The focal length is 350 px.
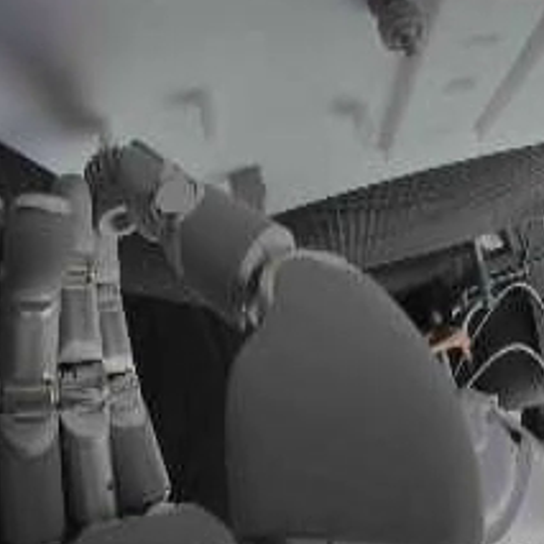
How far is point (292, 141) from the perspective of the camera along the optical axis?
0.176 metres

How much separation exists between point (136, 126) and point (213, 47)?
4.4 cm

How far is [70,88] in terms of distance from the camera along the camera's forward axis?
0.317ft

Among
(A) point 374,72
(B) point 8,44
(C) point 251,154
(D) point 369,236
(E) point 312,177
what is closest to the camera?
(B) point 8,44

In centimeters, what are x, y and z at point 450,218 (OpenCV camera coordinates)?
(23.8, -5.8, 43.6)

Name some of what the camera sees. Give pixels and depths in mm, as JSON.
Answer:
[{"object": "small peg", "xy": [394, 11], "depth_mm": 97}]

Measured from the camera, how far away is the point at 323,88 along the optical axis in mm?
142

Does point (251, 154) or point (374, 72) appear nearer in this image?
point (374, 72)

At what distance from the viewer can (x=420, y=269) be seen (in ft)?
4.497

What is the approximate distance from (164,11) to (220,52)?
0.025m

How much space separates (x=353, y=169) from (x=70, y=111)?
17.4 centimetres

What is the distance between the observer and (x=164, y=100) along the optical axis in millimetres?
121

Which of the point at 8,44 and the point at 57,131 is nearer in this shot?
the point at 8,44

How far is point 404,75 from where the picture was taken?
140mm

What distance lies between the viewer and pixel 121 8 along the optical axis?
0.263ft

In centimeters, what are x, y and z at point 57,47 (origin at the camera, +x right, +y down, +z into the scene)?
(-6.0, -5.6, 8.1)

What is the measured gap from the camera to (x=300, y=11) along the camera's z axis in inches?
4.02

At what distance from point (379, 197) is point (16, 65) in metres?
0.286
